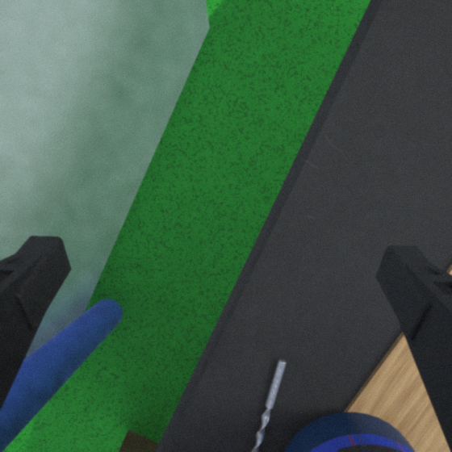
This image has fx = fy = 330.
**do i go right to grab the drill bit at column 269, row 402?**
yes

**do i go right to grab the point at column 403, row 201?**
yes

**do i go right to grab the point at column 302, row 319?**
yes

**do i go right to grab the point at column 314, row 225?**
yes

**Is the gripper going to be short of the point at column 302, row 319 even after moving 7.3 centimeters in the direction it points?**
no

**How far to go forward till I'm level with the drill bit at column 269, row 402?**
0.7 centimeters

